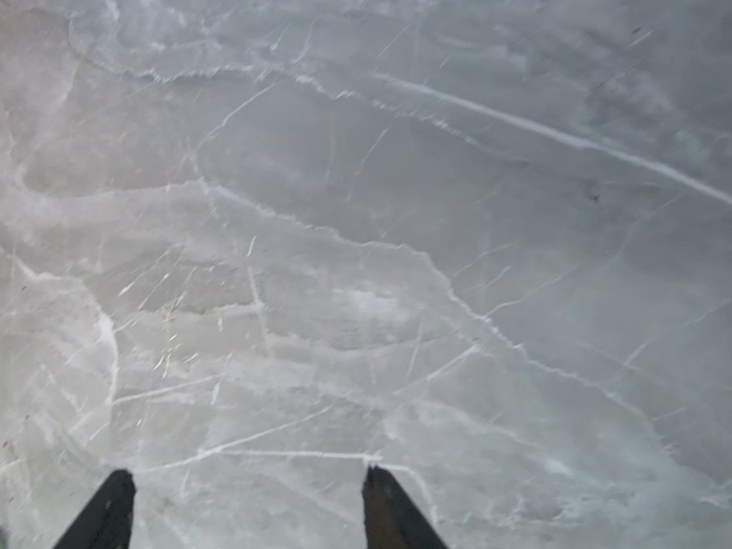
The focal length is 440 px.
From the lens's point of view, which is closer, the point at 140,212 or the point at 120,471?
the point at 120,471

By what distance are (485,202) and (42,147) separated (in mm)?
302

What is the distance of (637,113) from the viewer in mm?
276

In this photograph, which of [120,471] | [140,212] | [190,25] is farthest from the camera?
[190,25]

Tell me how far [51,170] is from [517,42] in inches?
12.44

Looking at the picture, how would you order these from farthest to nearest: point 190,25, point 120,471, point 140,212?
point 190,25
point 140,212
point 120,471

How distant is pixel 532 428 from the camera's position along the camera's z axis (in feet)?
0.805

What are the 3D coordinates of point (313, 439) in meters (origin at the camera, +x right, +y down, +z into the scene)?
(-0.030, 0.082, 0.242)

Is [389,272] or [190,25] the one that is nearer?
[389,272]

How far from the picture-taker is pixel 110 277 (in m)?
0.255

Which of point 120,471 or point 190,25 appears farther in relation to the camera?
point 190,25

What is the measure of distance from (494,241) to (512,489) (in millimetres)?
113

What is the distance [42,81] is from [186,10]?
124mm

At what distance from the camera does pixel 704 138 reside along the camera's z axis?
10.78 inches

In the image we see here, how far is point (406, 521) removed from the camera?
3.26 inches

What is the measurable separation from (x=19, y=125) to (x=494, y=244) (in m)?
0.337

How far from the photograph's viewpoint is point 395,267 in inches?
10.16

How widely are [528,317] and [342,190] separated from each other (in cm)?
11.5

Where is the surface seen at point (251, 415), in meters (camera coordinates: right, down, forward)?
(-0.065, 0.074, 0.243)

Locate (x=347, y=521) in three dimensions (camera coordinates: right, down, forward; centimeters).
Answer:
(-1.2, 11.6, 23.5)

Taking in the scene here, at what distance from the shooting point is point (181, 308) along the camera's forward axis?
0.827 ft

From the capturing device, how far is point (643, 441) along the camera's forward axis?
0.808ft

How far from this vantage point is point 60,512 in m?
0.230
